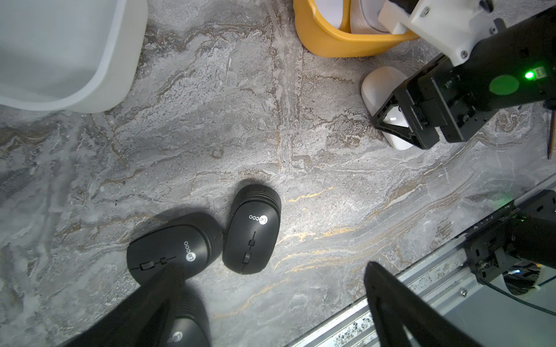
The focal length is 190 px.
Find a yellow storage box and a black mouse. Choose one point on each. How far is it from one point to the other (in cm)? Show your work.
Yellow storage box: at (327, 41), depth ≈ 20.4 cm
Black mouse: at (253, 227), depth ≈ 20.9 cm
Gap in the image plane ≈ 20.0 cm
Depth gap = 20.9 − 20.4 = 0.5 cm
Total distance = √(gap in the image plane² + depth gap²) = √(20.0² + 0.5²) = 20.0 cm
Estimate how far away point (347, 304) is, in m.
0.270
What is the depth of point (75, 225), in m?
0.203
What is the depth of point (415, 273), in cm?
29.0
